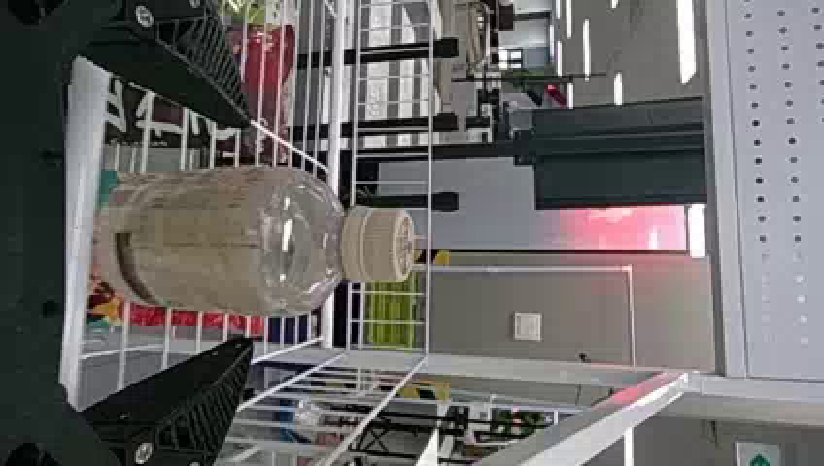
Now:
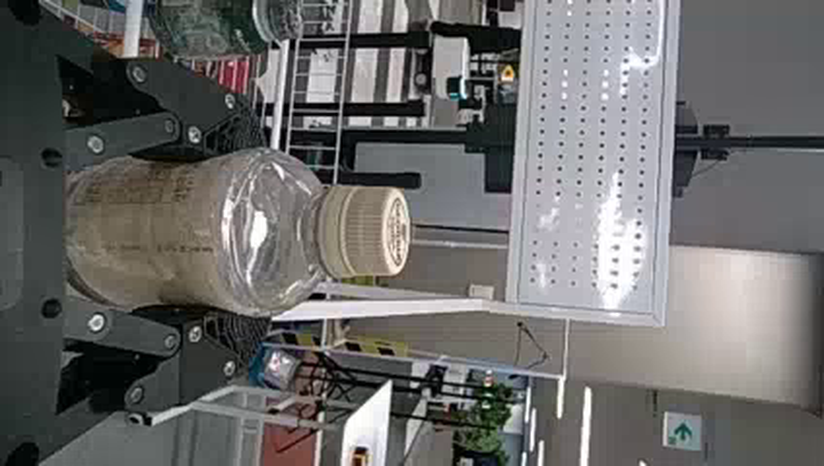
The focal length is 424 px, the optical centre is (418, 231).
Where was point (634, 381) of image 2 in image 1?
[714, 414]
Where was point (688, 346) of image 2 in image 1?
hidden
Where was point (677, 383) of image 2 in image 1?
[766, 415]
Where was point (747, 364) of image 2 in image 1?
out of view
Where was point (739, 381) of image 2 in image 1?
out of view
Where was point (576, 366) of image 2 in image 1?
hidden
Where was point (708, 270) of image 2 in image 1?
hidden
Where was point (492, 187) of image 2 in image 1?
[546, 202]
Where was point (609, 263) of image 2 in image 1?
out of view
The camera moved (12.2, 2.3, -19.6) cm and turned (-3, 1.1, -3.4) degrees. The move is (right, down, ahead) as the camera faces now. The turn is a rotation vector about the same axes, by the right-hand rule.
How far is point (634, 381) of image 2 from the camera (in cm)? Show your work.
In image 1: (714, 414)
Lens distortion: small
Without the rotation = (714, 414) rotated by (3, -1.1, 3.4) degrees = (686, 402)
Parallax in x = 686 − 634 = 52 px
Pixels from centre = 686 − 418 = 268 px
Depth = (focal length × move right − pixels from centre × move ahead) ÷ parallax = (424 × 12.2 − 268 × (-19.6)) ÷ 52 = (5172.8 − (-5252.8)) ÷ 52 = 10425.6 ÷ 52 = 200.5 cm
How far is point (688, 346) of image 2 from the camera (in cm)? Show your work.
In image 1: hidden, so can't triangulate
Estimated depth ≈ 196.0 cm
